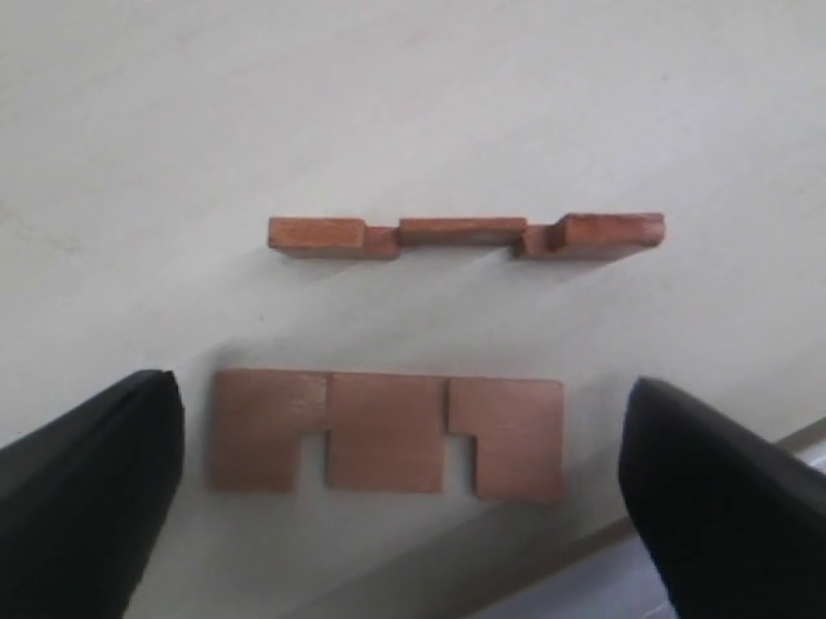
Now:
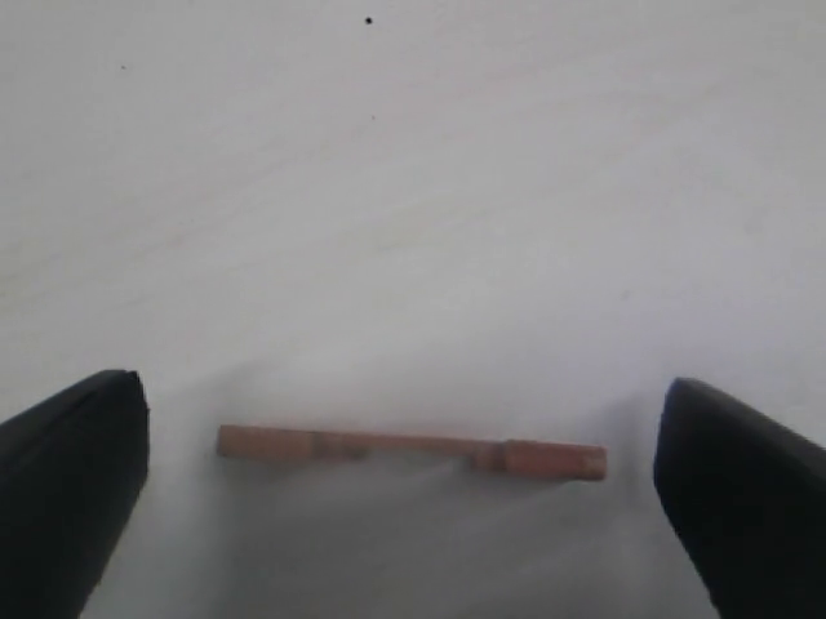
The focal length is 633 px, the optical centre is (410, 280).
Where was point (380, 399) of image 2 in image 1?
[427, 195]
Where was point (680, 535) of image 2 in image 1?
on the gripper
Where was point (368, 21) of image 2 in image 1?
out of view
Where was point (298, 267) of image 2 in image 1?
[325, 61]
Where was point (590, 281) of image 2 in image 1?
[641, 60]
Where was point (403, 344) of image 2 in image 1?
[447, 139]
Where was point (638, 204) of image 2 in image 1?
out of view
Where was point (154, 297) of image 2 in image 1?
[168, 100]
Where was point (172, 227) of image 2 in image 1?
[176, 21]
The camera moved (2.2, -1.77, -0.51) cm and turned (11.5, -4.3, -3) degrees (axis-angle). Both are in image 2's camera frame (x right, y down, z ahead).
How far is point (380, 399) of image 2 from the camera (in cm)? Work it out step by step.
Same point in image 1: (427, 195)
Lens distortion: small
Corrected for the turn = (427, 195) rotated by (-11.5, 4.3, 3) degrees = (476, 325)
Disparity in x = 476 - 380 = 96 px
Pixels from centre = 476 - 410 = 66 px
Depth = (focal length * move right - pixels from centre * move ahead) / disparity = (633 * 2.2 - 66 * (-0.51)) / 96 = (1392.6 - (-33.66)) / 96 = 1426.26 / 96 = 14.9 cm
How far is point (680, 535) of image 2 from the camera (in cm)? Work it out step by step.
Same point in image 1: it moves with the camera, so can't triangulate
Estimated depth ≈ 11.3 cm
